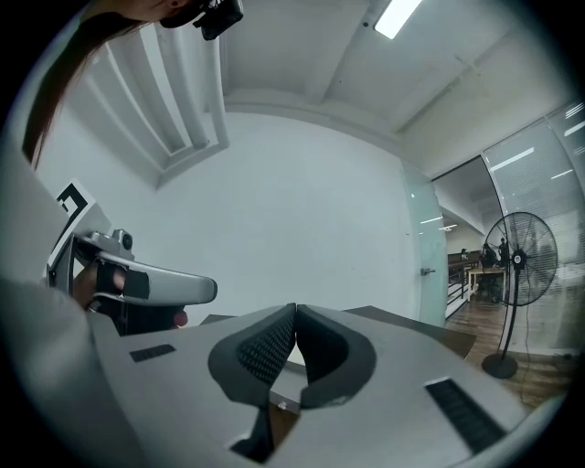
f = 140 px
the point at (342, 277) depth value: 105 cm.
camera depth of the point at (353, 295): 105 cm.
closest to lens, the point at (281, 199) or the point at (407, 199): The point at (281, 199).
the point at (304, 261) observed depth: 100 cm.
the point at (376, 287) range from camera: 112 cm.
